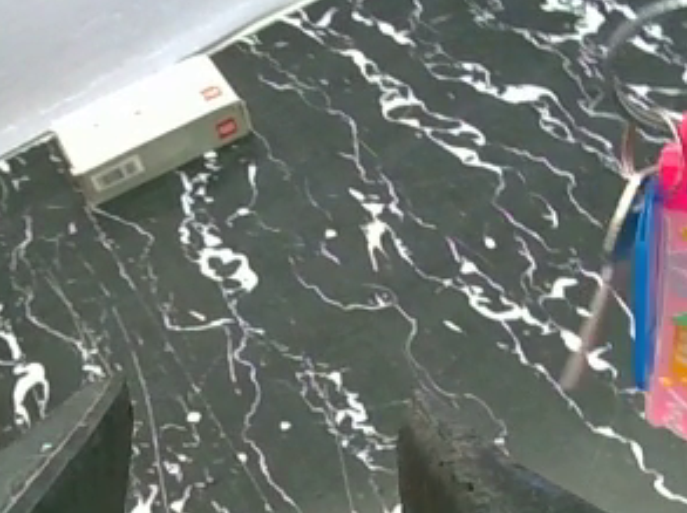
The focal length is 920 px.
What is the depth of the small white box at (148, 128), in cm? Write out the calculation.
Real size ≈ 11.2 cm
Edge pixels: (69, 166), (233, 89)
Apparent size = √((233 − 69)² + (166 − 89)²) = 181 px
Distance = focal length × real size / apparent size = 920 × 11.2 / 181 = 56.9 cm
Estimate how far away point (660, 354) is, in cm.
20.7
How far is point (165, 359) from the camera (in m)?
0.503
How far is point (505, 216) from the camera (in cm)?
52.0
